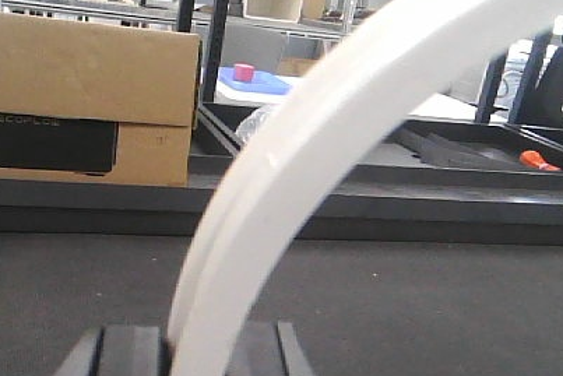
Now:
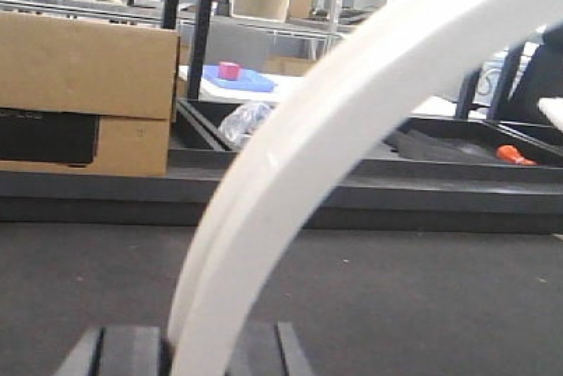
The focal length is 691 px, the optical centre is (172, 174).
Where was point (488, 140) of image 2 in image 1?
[510, 145]
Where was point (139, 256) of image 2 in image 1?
[158, 268]
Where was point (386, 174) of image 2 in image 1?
[410, 182]
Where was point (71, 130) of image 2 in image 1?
[90, 138]
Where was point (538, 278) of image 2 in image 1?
out of view
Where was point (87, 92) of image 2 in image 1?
[105, 98]
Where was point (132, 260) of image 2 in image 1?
[151, 273]
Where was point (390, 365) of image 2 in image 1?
out of view
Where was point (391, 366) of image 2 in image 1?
out of view
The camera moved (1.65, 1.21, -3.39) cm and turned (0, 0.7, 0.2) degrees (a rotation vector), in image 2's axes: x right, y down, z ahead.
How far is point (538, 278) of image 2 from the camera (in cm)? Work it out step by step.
In image 1: out of view, so can't triangulate
Depth ≈ 102.6 cm
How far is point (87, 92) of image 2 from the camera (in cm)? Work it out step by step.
In image 1: (105, 98)
Lens distortion: small
With the camera's turn undone = (105, 98) rotated by (0, -0.7, -0.2) degrees = (96, 98)
Shift in x = 96 − 87 = 9 px, too small to triangulate
Depth ≈ 95.4 cm
